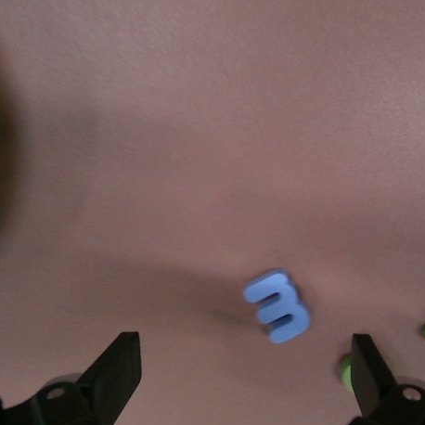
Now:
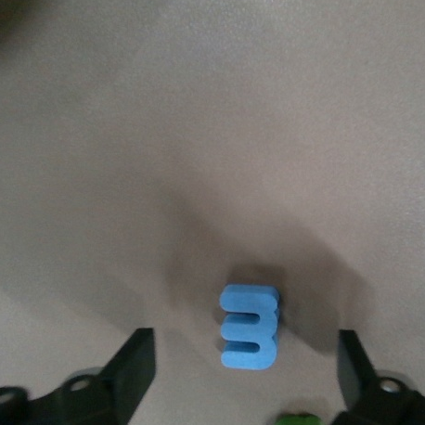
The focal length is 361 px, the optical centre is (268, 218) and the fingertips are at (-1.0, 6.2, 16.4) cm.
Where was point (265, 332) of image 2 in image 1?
[291, 302]
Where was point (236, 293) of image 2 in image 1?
[255, 285]
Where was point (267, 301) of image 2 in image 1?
[279, 279]
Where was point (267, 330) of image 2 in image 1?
[292, 300]
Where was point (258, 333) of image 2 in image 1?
[286, 306]
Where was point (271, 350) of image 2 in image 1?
[303, 313]
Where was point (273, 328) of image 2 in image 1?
[294, 296]
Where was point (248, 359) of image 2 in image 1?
[289, 329]
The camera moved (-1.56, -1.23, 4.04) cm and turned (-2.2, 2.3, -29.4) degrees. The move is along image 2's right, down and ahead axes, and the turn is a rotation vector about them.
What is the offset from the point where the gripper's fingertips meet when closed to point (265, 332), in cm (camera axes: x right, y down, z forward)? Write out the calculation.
Same point in image 1: (291, 302)
Lens distortion: small
Corrected for the turn = (291, 302) rotated by (2.2, -2.3, 29.4) degrees = (237, 285)
Disparity in y = 285 - 332 = -47 px
Pixels from centre = 285 - 218 = 67 px
Depth = (focal length * move down - pixels from centre * move ahead) / disparity = (361 * (-1.23) - 67 * 4.04) / (-47) = (-444.03 - 270.68) / (-47) = -714.71 / (-47) = 15.2 cm
Right of the camera = (x - centre x) * depth / focal length = (265 - 268) * 15.2 / 361 = -0.1 cm
Down from the camera = (y - centre y) * depth / focal length = (332 - 218) * 15.2 / 361 = 4.8 cm
From the fingertips = (right, down, depth) - fingertips = (-0.1, 4.8, 15.2) - (-1.0, 6.2, 16.4) = (0.9, -1.4, -1.2) cm
Would the fingertips close on that exact spot? maybe
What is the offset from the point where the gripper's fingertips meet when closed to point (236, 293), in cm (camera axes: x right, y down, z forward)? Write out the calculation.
Same point in image 1: (255, 285)
Lens distortion: small
Corrected for the turn = (255, 285) rotated by (2.2, -2.3, 29.4) degrees = (213, 253)
Disparity in y = 253 - 293 = -40 px
Pixels from centre = 253 - 218 = 35 px
Depth = (focal length * move down - pixels from centre * move ahead) / disparity = (361 * (-1.23) - 35 * 4.04) / (-40) = (-444.03 - 141.4) / (-40) = -585.43 / (-40) = 14.6 cm
Right of the camera = (x - centre x) * depth / focal length = (236 - 268) * 14.6 / 361 = -1.3 cm
Down from the camera = (y - centre y) * depth / focal length = (293 - 218) * 14.6 / 361 = 3.0 cm
From the fingertips = (right, down, depth) - fingertips = (-1.3, 3.0, 14.6) - (-1.0, 6.2, 16.4) = (-0.3, -3.2, -1.8) cm
Would the fingertips close on that exact spot? no
